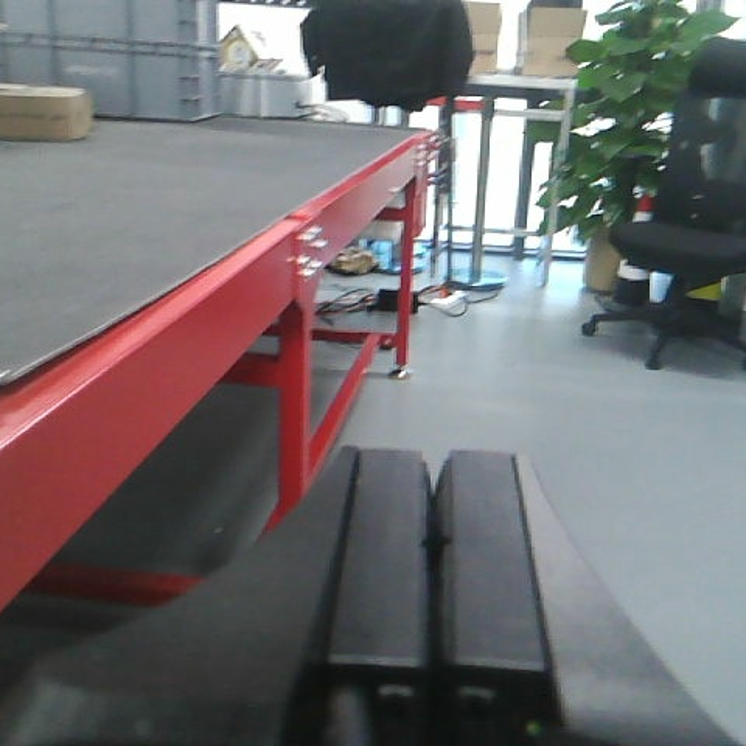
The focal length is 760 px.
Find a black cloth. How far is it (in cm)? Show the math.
Pixel: (389, 53)
Edge pixels: (305, 55), (473, 55)
Apparent size = 473 − 305 = 168 px
Actual size ≈ 58.0 cm
Distance = focal length × actual size ÷ apparent size = 760 × 58.0 ÷ 168 = 262.4 cm
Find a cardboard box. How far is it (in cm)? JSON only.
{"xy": [19, 112], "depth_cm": 171.8}
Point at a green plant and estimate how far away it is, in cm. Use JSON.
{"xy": [633, 47], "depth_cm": 330.0}
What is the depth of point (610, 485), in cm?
195.0
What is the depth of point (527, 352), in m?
2.900
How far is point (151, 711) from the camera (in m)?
0.061
